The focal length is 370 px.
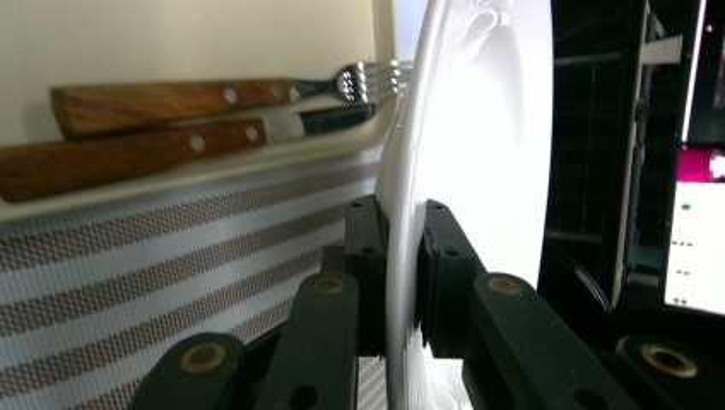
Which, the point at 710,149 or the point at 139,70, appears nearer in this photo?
the point at 139,70

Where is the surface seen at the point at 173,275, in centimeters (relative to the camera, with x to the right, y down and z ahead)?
(-8.2, 3.1, 16.2)

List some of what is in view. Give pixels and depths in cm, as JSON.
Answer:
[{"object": "fork", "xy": [212, 98], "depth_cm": 15.5}, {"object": "knife", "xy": [161, 146], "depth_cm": 14.0}]

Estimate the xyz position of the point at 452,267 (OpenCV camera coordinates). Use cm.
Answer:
(1.9, 1.3, 7.5)

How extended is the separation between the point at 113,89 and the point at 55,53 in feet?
0.07

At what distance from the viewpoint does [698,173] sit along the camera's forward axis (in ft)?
4.09

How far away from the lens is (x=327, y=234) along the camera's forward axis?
23.6cm

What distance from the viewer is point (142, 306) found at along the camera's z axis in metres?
0.15

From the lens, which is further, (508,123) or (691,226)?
(691,226)

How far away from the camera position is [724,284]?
127.5 cm

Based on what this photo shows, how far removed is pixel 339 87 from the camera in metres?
0.23

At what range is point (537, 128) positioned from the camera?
201 millimetres

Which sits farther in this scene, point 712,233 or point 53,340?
point 712,233

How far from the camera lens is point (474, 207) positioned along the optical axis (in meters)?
0.19

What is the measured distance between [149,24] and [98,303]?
0.361 ft

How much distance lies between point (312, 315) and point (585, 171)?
6.088 feet

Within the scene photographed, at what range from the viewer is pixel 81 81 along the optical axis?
0.13 meters

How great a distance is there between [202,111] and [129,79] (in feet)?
0.09
